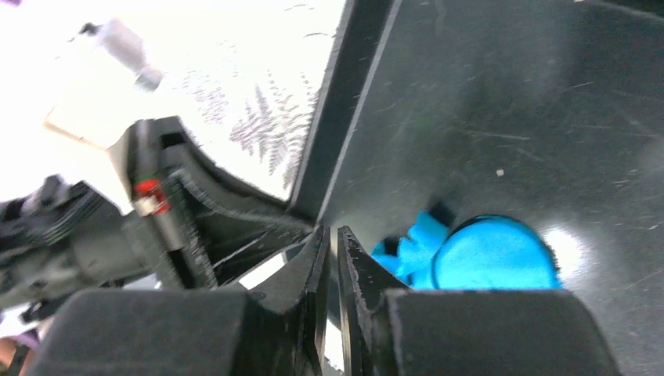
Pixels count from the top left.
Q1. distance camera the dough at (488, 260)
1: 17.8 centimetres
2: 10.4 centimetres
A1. 1

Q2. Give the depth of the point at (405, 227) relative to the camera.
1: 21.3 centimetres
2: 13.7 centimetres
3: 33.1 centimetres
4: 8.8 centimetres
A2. 1

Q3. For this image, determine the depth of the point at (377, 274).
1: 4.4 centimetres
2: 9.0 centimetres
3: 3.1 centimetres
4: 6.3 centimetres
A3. 2

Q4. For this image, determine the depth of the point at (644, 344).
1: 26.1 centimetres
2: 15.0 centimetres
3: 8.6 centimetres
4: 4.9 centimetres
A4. 2

